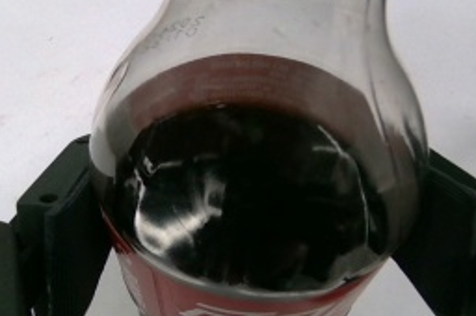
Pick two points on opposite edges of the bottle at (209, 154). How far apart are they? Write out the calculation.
Physical size ~ 6.7 cm
Opposite edges: (92, 154), (424, 154)
Apparent size = 424 - 92 = 332 px
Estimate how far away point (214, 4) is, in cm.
6.2
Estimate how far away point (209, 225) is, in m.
0.069
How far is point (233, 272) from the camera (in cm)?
7.0
